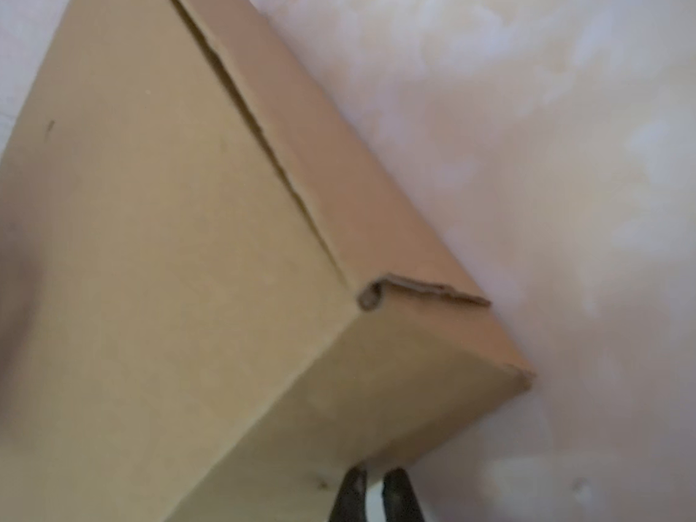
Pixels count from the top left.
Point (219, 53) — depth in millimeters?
83 mm

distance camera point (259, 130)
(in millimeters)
74 mm

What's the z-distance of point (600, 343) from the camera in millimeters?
83 mm

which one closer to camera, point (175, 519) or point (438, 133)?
point (175, 519)

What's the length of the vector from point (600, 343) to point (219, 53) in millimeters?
95 mm

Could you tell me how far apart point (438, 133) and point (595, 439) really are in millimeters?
78 mm

